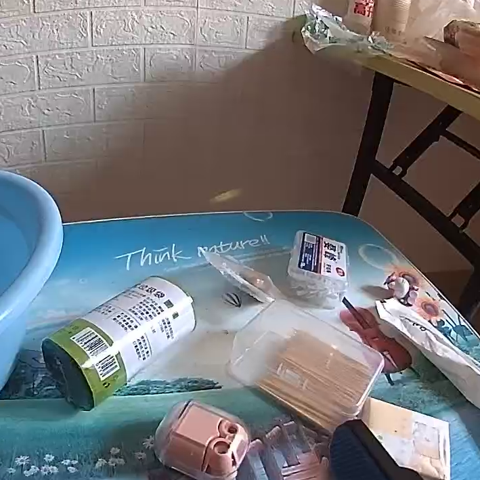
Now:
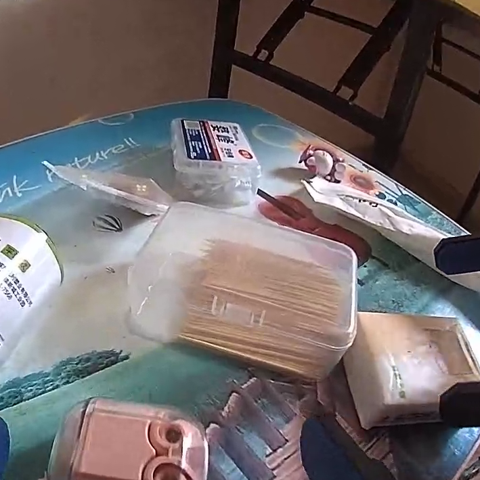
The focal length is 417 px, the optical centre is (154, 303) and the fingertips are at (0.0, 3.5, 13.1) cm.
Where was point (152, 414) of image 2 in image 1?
[224, 416]
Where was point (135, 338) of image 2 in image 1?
[228, 378]
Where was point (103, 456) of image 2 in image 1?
[191, 428]
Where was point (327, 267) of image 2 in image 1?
[366, 366]
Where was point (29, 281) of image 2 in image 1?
[175, 324]
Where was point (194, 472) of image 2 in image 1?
[237, 455]
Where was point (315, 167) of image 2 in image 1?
[394, 290]
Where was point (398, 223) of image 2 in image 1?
[435, 347]
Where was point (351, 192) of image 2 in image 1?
[412, 316]
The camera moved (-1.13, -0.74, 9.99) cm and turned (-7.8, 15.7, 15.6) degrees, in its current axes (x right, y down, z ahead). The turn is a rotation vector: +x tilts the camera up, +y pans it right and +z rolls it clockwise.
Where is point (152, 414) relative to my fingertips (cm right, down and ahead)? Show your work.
Match in image 1: (224, 416)
Lens distortion: small
Without the rotation = (224, 416) rotated by (7.8, -15.7, -15.6) degrees = (129, 349)
Parallax in y = 349 - 414 = -65 px
Pixels from centre = 349 - 303 = 46 px
Depth = (focal length × move down - pixels from centre × move ahead) / parallax = (417 × (-0.74) - 46 × 9.99) / (-65) = (-308.58 - 459.54) / (-65) = -768.12 / (-65) = 11.8 cm
Right of the camera = (x - centre x) × depth / focal length = (152 - 154) × 11.8 / 417 = -0.1 cm
Down from the camera = (y - centre y) × depth / focal length = (414 - 303) × 11.8 / 417 = 3.1 cm
Offset = (right, down, depth) - fingertips = (-0.1, 3.1, 11.8) - (0.0, 3.5, 13.1) = (-0.1, -0.4, -1.3) cm
Between the fingers? yes
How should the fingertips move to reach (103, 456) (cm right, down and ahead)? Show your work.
Match in image 1: (191, 428)
Lens distortion: small
Without the rotation = (191, 428) rotated by (7.8, -15.7, -15.6) degrees = (102, 370)
Parallax in y = 370 - 456 = -86 px
Pixels from centre = 370 - 303 = 67 px
Depth = (focal length × move down - pixels from centre × move ahead) / parallax = (417 × (-0.74) - 67 × 9.99) / (-86) = (-308.58 - 669.33) / (-86) = -977.91 / (-86) = 11.4 cm
Right of the camera ≈ -1.5 cm
Down from the camera ≈ 4.4 cm
Offset = (right, down, depth) - fingertips = (-1.5, 4.4, 11.4) - (0.0, 3.5, 13.1) = (-1.5, 0.9, -1.7) cm
Between the fingers? yes
